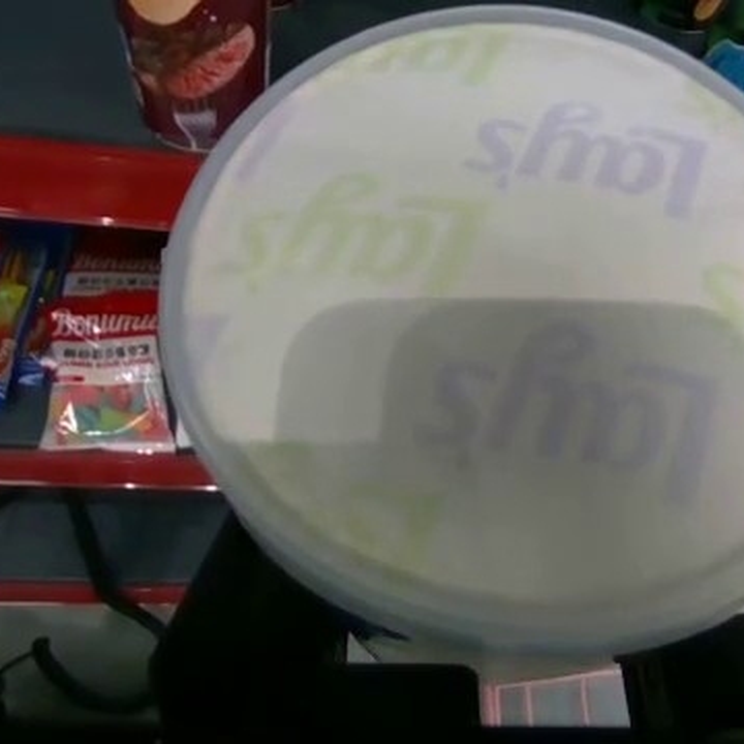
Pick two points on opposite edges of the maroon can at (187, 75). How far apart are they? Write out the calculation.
Real span: about 5.7 cm
Edges: (135, 75), (265, 75)
Apparent span = 265 - 135 = 130 px
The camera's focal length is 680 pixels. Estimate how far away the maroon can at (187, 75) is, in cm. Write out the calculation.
Depth = focal length * real span / apparent span = 680 * 5.7 / 130 = 29.8 cm
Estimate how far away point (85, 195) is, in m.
0.34
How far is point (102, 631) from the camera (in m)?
1.02
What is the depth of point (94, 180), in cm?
33.3
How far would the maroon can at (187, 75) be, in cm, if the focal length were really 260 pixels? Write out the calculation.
Depth = focal length * real span / apparent span = 260 * 5.7 / 130 = 11.4 cm
